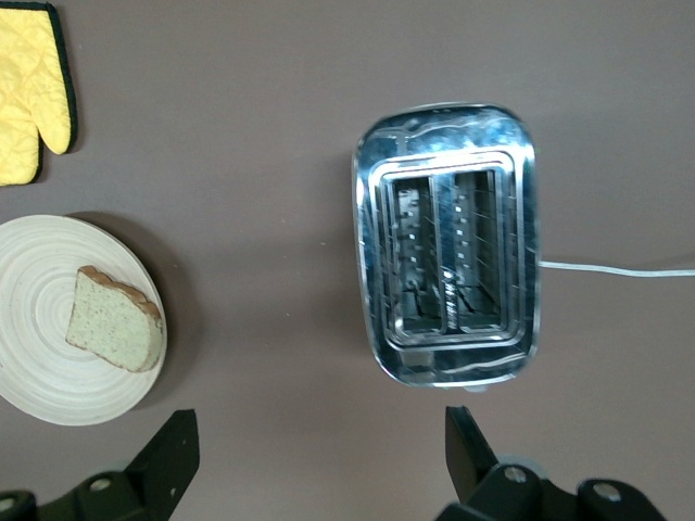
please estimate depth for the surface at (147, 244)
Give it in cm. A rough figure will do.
Depth: 58 cm.
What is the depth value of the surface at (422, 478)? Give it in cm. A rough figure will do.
Its depth is about 61 cm.
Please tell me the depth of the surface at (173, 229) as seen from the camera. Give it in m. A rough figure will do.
Approximately 0.57 m.
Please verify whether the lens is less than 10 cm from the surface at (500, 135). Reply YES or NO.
NO.
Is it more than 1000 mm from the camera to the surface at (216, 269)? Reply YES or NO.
NO.
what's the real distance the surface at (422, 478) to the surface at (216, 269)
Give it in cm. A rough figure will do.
About 42 cm, straight-line.
